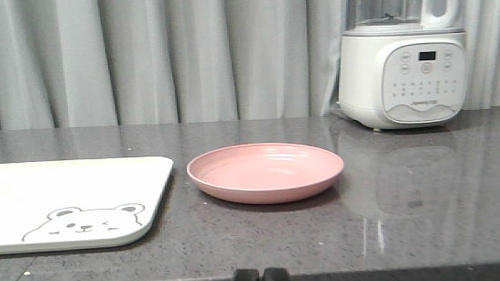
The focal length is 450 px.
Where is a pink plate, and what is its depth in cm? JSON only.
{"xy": [263, 173], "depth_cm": 61.3}
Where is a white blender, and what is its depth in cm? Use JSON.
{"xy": [403, 52], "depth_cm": 75.2}
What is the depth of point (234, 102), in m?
0.981
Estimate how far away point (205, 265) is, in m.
0.402
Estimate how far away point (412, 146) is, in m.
0.731
